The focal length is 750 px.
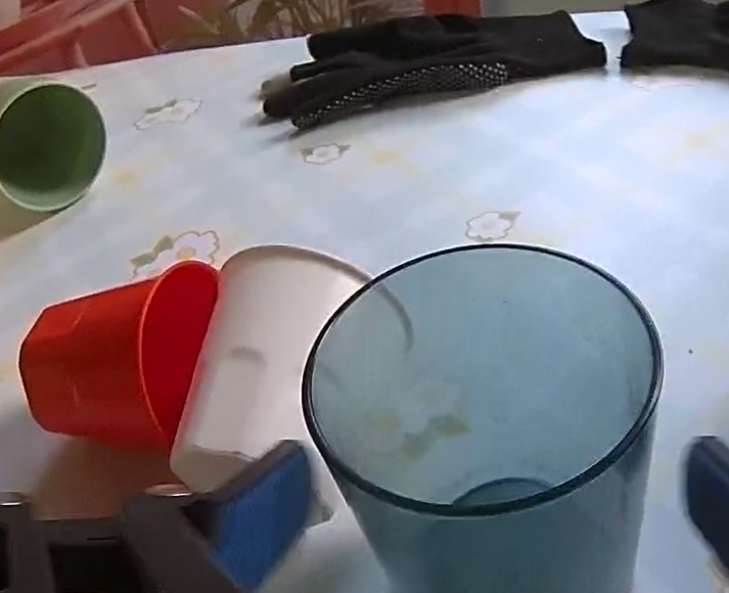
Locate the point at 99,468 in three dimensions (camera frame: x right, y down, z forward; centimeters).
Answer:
(-9.8, 6.2, 26.2)

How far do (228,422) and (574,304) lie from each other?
0.102 m

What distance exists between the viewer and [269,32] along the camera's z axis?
1.030m

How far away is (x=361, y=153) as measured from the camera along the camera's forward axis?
386mm

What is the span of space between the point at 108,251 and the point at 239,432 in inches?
7.92

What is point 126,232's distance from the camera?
37.6cm

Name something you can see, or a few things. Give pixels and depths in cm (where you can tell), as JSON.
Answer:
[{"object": "red cup", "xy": [111, 366], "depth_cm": 22.3}, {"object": "translucent teal plastic cup", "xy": [495, 448]}, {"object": "white cup", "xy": [255, 366], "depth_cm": 20.9}]

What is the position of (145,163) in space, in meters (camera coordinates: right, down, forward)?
(-0.128, -0.075, 0.427)

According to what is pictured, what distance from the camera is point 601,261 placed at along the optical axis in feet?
0.947

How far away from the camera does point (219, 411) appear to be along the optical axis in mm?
203

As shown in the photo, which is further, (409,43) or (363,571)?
(409,43)

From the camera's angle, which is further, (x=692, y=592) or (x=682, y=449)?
(x=682, y=449)

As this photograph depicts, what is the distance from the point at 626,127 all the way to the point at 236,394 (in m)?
0.249

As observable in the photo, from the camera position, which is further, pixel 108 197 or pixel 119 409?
pixel 108 197

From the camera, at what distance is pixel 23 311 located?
0.345 m

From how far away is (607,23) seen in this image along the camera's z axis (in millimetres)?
447

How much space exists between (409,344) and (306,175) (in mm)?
241

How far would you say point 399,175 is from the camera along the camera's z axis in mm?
365
